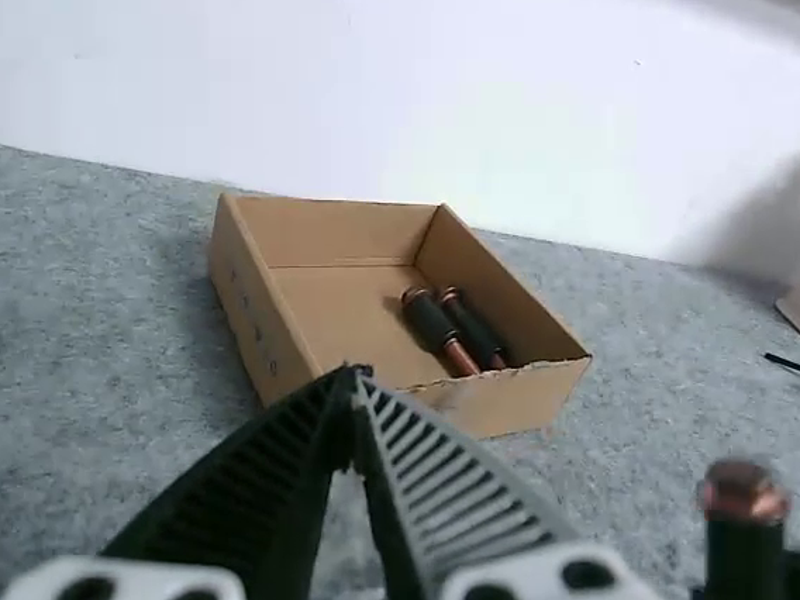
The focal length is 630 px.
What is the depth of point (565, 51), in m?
0.46
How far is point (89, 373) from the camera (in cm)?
27.7
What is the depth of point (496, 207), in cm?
51.9
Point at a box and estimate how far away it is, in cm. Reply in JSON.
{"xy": [311, 273], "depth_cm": 38.8}
